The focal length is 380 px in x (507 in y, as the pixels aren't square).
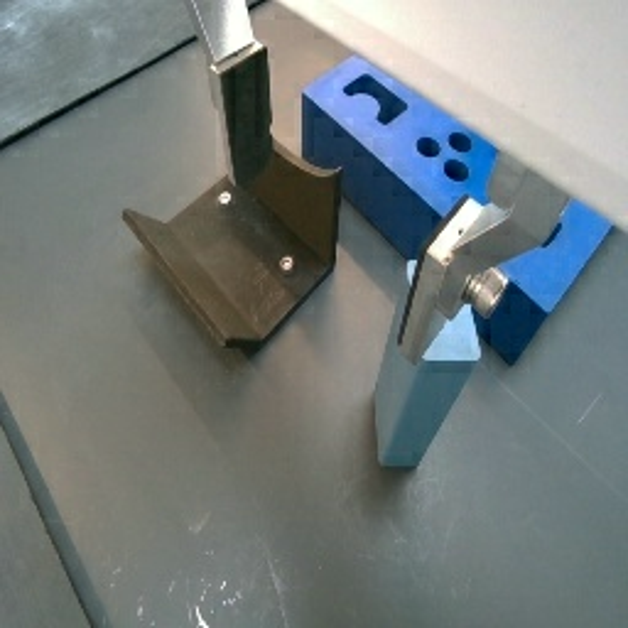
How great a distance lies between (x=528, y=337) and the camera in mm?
246

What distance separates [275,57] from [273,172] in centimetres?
20.4

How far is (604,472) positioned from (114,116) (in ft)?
1.545

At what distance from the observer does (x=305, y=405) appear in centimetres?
25.5

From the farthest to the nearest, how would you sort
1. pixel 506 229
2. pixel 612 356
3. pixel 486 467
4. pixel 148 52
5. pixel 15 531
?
pixel 148 52
pixel 612 356
pixel 486 467
pixel 15 531
pixel 506 229

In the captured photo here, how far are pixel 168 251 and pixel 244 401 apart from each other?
9.7 centimetres

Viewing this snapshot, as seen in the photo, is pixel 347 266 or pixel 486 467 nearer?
pixel 486 467

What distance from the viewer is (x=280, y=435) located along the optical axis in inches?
9.68

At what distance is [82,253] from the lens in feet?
1.018

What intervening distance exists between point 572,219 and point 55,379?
1.203 ft

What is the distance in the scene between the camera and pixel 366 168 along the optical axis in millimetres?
300

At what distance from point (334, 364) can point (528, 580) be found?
0.479 ft

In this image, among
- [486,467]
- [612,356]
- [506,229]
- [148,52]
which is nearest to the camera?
[506,229]

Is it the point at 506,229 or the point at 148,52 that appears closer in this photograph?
the point at 506,229

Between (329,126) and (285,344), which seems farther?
(329,126)

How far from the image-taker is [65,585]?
199 mm

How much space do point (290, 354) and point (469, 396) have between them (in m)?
0.124

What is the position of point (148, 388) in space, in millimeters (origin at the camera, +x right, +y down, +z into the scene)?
(-108, 38, 260)

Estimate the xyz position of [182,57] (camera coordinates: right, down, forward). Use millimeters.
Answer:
(-143, -222, 438)

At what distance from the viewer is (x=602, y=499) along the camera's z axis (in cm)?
23.0

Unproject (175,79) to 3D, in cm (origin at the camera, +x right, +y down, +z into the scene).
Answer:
(-14.5, -19.3, 41.8)

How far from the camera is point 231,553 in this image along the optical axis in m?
0.216

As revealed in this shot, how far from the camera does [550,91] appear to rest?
5.6 cm
